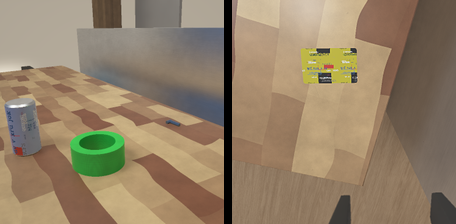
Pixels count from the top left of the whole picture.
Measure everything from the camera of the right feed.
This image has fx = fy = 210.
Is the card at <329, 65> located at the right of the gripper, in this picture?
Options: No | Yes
No
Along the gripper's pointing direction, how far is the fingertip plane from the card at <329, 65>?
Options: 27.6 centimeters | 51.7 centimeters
27.6 centimeters
